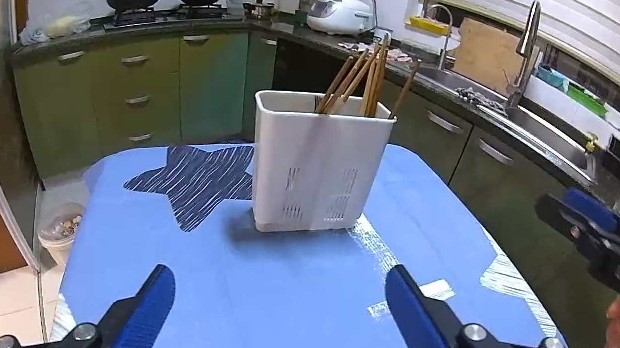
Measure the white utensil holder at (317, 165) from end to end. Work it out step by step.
Physical size ≈ 13.9 cm
Edges: (253, 160), (379, 165)
Size in pixels = √((379 − 253)² + (165 − 160)²) = 126 px
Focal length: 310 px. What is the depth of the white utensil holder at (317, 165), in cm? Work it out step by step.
Depth = focal length × physical size ÷ size in pixels = 310 × 13.9 ÷ 126 = 34.2 cm
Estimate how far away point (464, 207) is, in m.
0.463
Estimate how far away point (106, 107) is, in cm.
135.9
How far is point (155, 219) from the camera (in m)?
0.368
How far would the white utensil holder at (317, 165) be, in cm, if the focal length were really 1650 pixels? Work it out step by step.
Depth = focal length × physical size ÷ size in pixels = 1650 × 13.9 ÷ 126 = 182.0 cm
